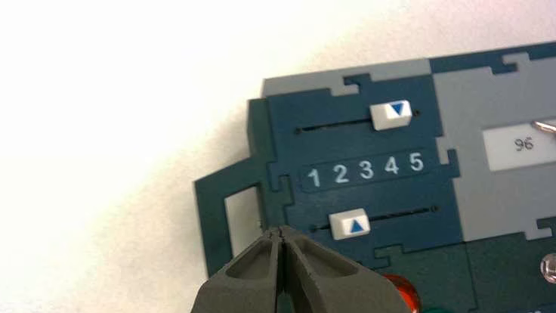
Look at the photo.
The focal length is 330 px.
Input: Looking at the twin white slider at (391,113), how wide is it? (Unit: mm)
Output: 20
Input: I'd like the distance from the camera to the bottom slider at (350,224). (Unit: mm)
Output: 168
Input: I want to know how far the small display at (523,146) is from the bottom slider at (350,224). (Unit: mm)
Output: 121
